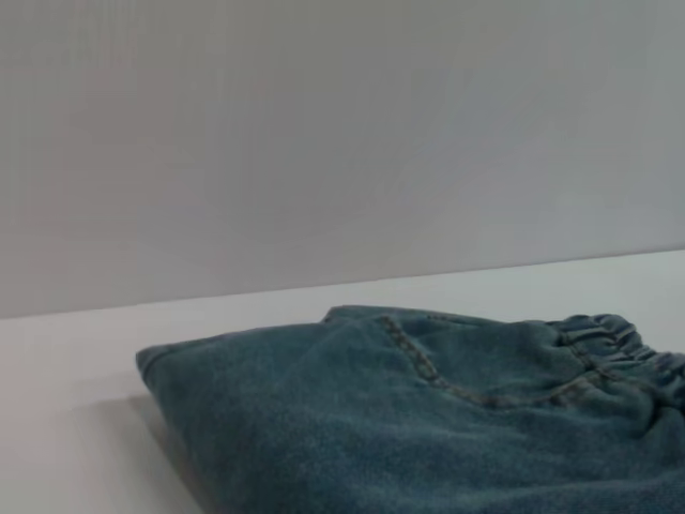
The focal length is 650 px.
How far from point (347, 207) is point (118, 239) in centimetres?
14.5

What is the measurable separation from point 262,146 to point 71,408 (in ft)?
0.564

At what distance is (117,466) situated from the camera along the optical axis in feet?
0.827

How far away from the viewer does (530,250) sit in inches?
21.35

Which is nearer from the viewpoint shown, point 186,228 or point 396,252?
point 186,228

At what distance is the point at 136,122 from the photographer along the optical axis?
328 mm

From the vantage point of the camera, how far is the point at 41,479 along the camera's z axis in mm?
240

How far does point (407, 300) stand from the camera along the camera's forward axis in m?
0.446

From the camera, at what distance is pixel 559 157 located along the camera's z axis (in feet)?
1.663

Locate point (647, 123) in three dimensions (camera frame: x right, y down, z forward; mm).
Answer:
(259, -113, 546)

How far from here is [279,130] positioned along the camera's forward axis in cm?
37.1

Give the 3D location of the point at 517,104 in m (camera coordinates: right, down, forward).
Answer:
(0.127, -0.109, 0.458)

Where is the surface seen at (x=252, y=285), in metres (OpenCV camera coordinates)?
(-0.052, 0.016, 0.412)

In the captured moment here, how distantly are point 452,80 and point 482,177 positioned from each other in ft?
0.273

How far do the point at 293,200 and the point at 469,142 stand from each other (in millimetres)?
136

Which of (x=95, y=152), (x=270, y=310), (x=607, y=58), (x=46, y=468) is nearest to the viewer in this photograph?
(x=46, y=468)

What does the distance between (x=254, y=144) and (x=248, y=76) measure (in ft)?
0.123

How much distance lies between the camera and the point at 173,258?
1.230ft

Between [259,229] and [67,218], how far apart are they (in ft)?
0.358

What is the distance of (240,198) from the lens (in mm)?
379

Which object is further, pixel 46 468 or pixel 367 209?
pixel 367 209

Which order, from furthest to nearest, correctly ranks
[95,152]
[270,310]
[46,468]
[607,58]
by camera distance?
[607,58] → [270,310] → [95,152] → [46,468]

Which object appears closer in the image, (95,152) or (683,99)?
(95,152)
